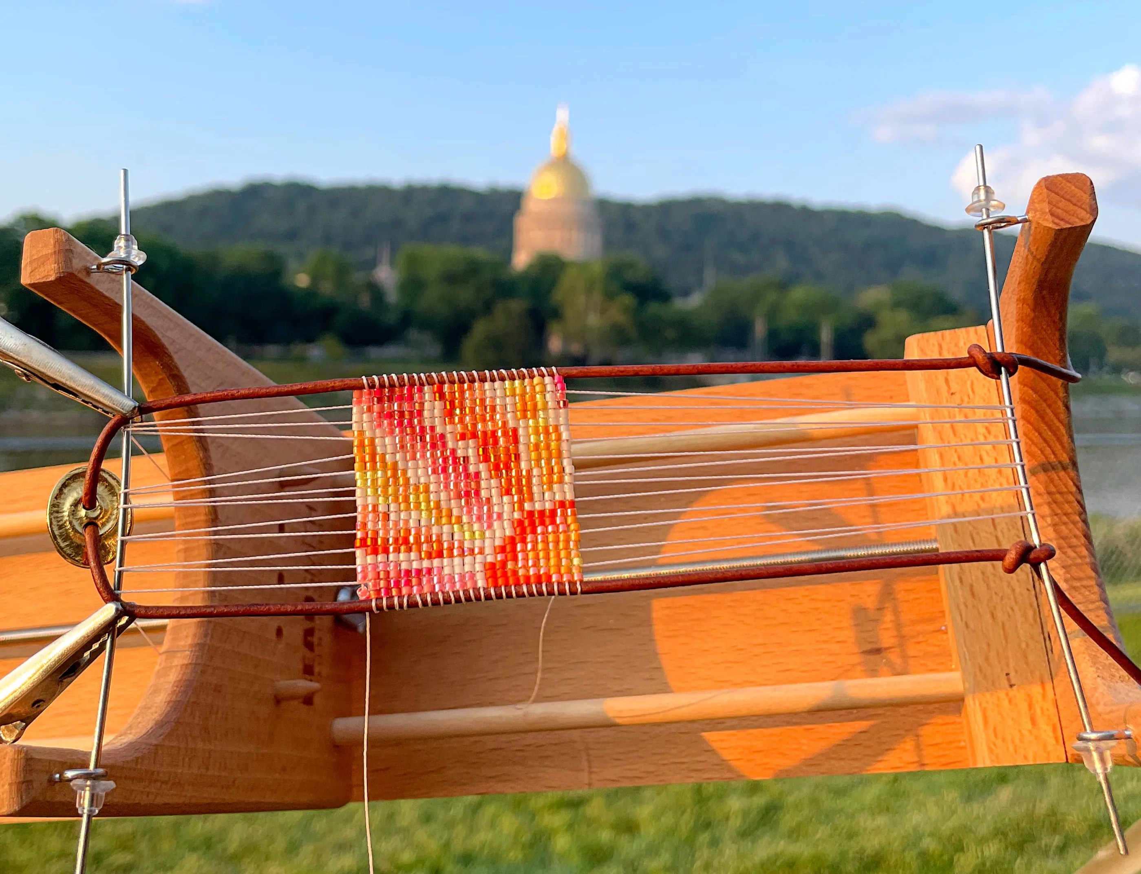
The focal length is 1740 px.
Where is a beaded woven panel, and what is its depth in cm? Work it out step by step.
Position in the image: (464, 487)
Edges: (357, 487), (572, 490)
Span in the image = sqrt((572 - 357)^2 + (490 - 487)^2) = 215 px
Physical span ≈ 2.8 cm
Distance = focal length * physical span / span in the image = 1740 * 2.8 / 215 = 22.7 cm
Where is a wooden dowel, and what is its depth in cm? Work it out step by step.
Position in the image: (656, 707)
Edges: (332, 730), (962, 685)
Span in the image = sqrt((962 - 332)^2 + (730 - 685)^2) = 632 px
Physical span ≈ 9.7 cm
Distance = focal length * physical span / span in the image = 1740 * 9.7 / 632 = 26.7 cm
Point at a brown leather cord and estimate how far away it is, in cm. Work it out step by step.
Position in the image: (585, 587)
Edges: (106, 600), (1051, 552)
Span in the image = sqrt((1051 - 106)^2 + (600 - 552)^2) = 946 px
Physical span ≈ 11.7 cm
Distance = focal length * physical span / span in the image = 1740 * 11.7 / 946 = 21.5 cm
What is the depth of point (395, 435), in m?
0.23
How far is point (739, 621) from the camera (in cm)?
27.5
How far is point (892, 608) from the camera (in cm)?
27.1
